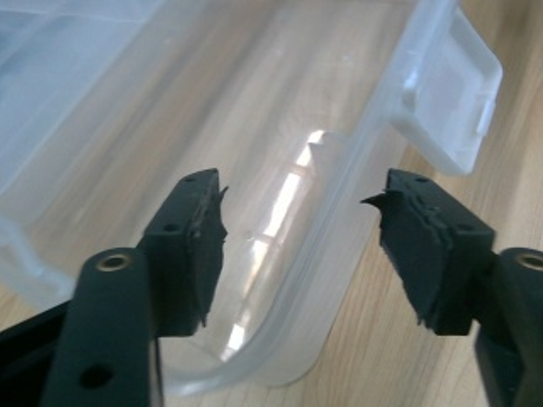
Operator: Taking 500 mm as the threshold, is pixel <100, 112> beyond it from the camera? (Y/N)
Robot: N
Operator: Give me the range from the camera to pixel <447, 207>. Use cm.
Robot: approximately 8.5 cm
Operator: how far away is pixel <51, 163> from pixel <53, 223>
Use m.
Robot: approximately 0.063 m
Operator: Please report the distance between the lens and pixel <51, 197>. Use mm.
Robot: approximately 304 mm
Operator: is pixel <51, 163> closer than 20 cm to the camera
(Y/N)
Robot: N
